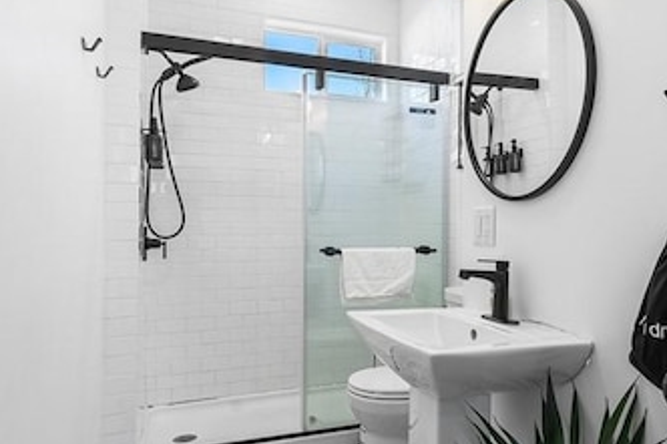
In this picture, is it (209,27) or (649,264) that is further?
(209,27)

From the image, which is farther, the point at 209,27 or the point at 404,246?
the point at 209,27

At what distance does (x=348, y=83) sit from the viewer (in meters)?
2.91

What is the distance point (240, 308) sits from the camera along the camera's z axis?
12.0 feet

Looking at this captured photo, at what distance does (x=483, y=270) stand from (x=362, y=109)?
1245 millimetres

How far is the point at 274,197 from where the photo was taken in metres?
3.71

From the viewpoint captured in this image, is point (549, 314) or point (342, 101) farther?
point (342, 101)

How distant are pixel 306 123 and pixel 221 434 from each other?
1.66 m

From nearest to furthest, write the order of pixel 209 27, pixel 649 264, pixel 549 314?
pixel 649 264
pixel 549 314
pixel 209 27

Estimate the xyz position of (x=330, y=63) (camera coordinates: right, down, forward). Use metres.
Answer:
(0.00, -0.75, 2.77)

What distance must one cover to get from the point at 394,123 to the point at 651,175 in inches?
69.6

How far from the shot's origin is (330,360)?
2.98 metres

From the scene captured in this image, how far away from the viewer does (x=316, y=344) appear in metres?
2.95

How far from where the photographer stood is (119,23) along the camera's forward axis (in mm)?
2624

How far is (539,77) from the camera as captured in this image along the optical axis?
1.72 metres

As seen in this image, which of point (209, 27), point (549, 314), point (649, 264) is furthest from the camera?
point (209, 27)

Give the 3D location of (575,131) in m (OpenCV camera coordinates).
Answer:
(0.68, -0.25, 1.55)

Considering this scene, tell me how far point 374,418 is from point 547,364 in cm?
104

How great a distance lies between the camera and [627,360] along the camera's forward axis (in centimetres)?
136

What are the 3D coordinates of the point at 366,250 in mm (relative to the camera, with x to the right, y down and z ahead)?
(179, 139, 2908)

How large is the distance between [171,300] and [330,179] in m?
1.30

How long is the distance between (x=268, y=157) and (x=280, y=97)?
384mm

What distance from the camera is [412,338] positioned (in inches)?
63.7
